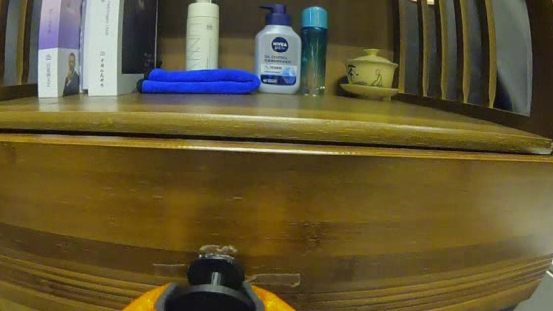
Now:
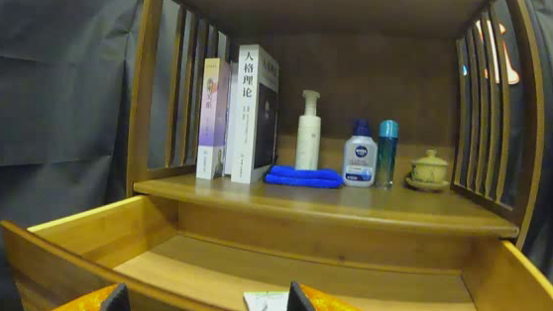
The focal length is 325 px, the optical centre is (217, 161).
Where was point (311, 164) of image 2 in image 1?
[209, 65]
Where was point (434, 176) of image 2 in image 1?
[381, 79]
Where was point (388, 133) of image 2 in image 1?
[315, 22]
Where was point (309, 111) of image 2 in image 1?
out of view
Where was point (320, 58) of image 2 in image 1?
out of view
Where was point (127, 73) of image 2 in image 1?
out of view
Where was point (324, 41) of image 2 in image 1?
out of view
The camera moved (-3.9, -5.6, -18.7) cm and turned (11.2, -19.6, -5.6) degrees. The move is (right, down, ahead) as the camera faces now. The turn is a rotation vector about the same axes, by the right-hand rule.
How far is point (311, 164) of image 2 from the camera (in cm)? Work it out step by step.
In image 1: (209, 65)
Lens distortion: too large to triangulate
Estimated depth ≈ 59.4 cm
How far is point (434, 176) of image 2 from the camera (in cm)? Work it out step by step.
In image 1: (381, 79)
Lens distortion: too large to triangulate
Estimated depth ≈ 50.4 cm
